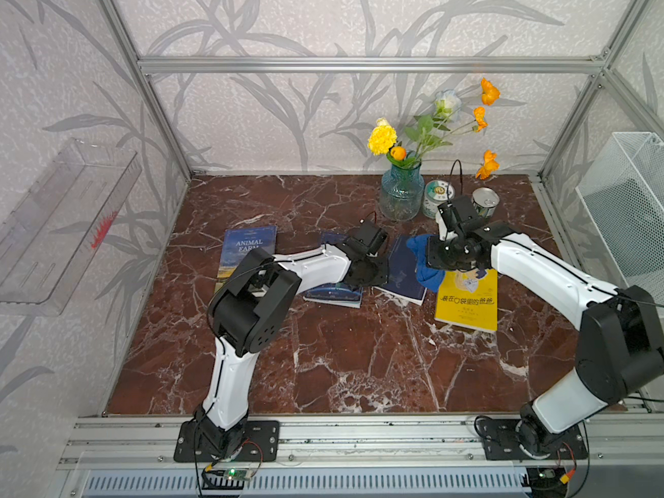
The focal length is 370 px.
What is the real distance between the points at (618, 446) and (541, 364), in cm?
18.9
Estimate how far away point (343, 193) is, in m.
1.189
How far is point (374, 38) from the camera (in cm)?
93.9
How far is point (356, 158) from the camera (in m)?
1.240
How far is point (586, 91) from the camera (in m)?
1.018
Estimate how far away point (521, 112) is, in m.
1.110
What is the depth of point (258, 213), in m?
1.139
